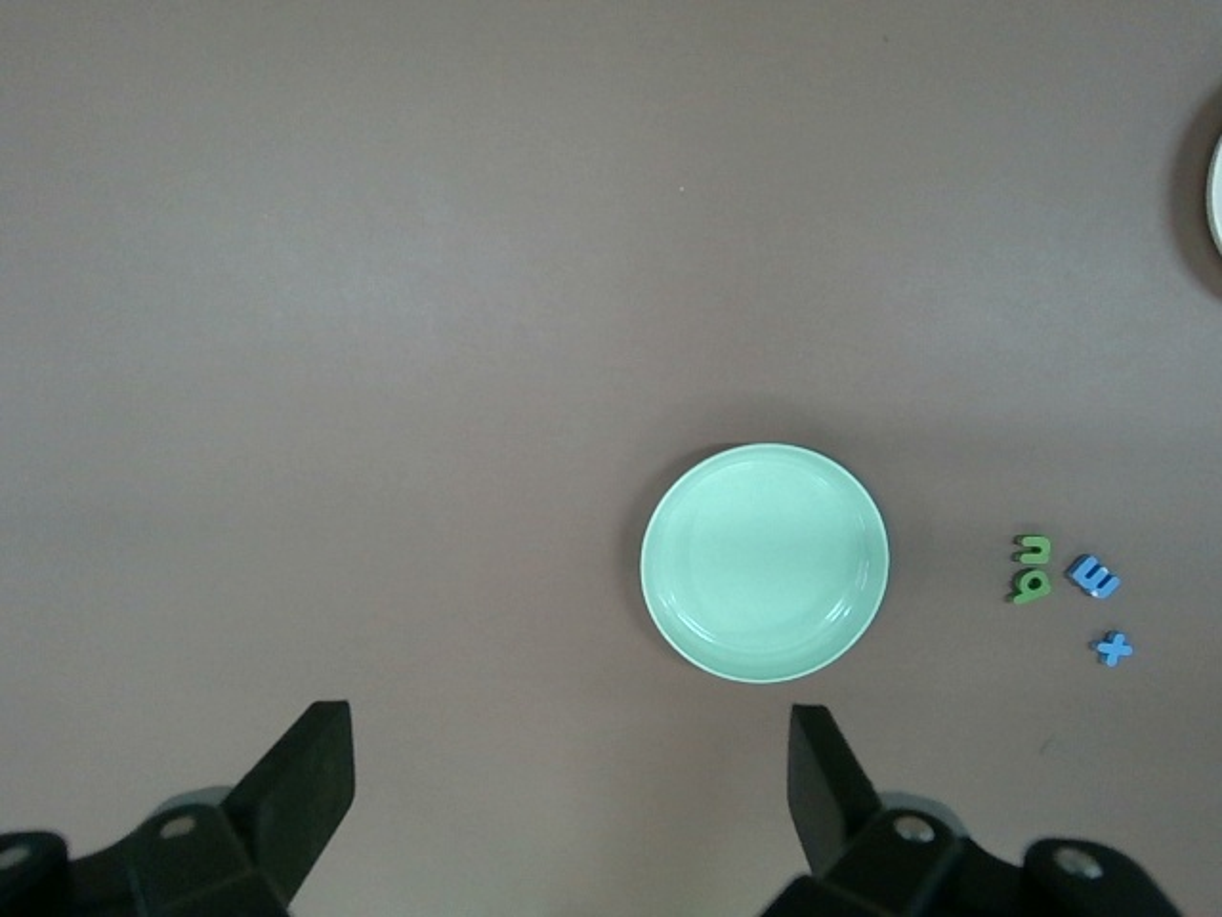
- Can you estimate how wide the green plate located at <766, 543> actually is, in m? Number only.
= 0.197
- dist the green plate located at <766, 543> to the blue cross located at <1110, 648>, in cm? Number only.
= 31.1
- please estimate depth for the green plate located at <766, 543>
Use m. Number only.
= 0.614
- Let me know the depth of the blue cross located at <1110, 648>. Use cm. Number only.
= 62.6
